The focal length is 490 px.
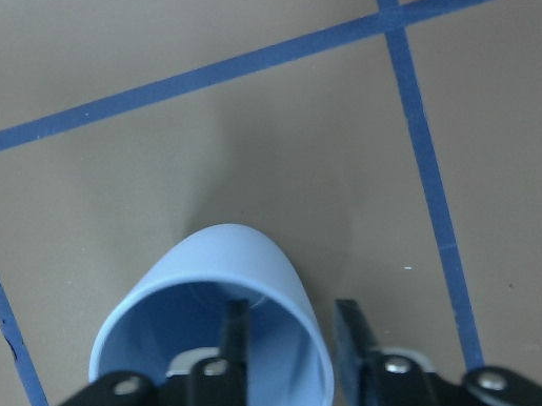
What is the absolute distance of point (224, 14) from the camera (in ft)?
0.785

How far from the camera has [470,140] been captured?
0.809ft

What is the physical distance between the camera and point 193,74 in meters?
0.243

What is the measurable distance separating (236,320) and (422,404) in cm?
5.9

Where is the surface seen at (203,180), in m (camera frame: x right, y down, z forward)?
(-0.035, -0.012, 0.253)

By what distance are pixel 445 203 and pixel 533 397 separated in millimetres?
160

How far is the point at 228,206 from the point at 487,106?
137 mm

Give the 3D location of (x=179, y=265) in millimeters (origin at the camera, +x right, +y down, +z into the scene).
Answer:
(-33, 23, 176)

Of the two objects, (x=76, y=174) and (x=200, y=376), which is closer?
(x=200, y=376)

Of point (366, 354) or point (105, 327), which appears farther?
point (105, 327)

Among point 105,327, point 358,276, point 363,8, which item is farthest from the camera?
point 358,276

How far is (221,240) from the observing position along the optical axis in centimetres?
21.4

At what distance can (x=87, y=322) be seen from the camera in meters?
0.267

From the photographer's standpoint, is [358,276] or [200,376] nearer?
[200,376]

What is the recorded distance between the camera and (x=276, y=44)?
0.789 feet

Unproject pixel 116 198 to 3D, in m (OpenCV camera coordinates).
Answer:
(-0.081, -0.002, 0.255)

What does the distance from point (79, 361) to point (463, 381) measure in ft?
0.744

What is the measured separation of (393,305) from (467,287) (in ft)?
0.130

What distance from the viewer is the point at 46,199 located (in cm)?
25.6

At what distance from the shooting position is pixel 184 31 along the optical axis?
0.241 m

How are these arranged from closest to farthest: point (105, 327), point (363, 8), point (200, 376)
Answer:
1. point (200, 376)
2. point (105, 327)
3. point (363, 8)

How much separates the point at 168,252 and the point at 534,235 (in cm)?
18.5

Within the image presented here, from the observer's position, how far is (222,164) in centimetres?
25.1
